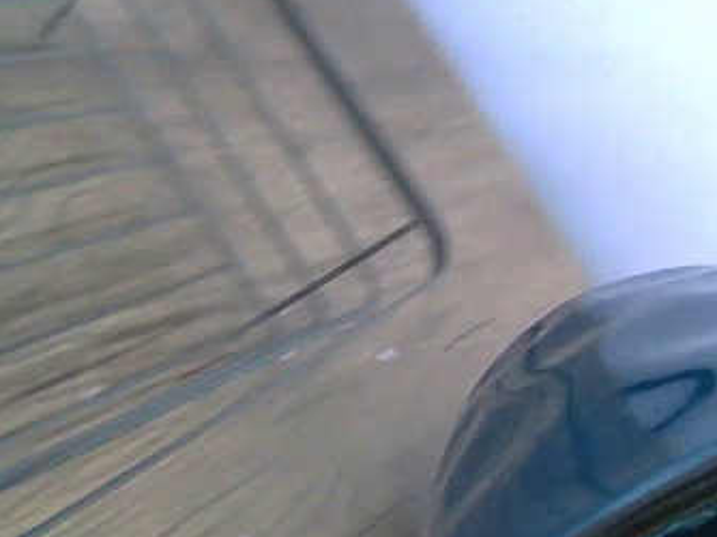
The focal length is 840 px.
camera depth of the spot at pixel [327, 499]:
15 inches
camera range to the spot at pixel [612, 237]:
29 inches
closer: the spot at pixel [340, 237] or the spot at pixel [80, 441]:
The spot at pixel [80, 441]
